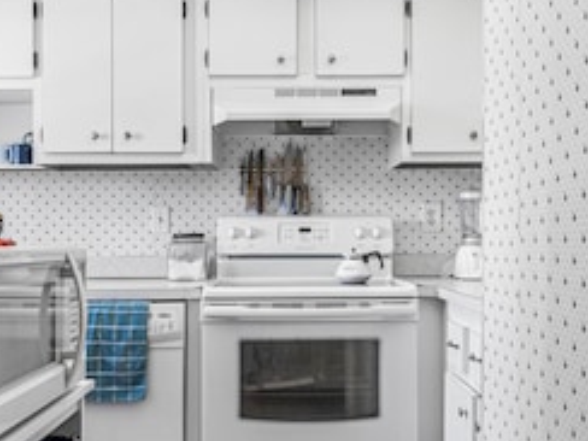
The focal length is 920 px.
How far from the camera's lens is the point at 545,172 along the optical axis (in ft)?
4.81

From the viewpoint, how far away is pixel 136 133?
12.4 ft

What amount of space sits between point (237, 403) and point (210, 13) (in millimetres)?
1600

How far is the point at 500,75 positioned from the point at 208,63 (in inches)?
84.0

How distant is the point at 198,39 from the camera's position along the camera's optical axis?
382 centimetres

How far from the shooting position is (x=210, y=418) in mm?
3218

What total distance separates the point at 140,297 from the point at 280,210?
0.86 m

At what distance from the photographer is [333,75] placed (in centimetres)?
380

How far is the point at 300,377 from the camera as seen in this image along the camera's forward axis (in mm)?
3220

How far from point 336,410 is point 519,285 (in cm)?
168

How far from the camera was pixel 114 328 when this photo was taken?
328 centimetres

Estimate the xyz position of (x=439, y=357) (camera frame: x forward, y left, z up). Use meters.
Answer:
(3.42, -0.55, -0.52)

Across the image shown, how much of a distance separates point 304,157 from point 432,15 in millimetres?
803

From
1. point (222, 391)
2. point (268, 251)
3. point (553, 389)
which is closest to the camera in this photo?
point (553, 389)

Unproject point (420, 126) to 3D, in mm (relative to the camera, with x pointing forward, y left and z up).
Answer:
(3776, -518, 380)

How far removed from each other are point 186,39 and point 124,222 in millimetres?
838

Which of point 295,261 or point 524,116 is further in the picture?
point 295,261

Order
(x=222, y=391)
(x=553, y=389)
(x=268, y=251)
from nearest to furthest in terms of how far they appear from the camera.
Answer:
(x=553, y=389) → (x=222, y=391) → (x=268, y=251)

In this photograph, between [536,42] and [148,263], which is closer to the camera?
[536,42]

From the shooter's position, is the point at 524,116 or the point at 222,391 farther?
the point at 222,391

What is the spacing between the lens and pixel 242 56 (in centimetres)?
379

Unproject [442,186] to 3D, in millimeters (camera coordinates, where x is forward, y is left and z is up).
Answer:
(4025, -650, 144)

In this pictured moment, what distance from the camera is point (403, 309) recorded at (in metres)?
3.24
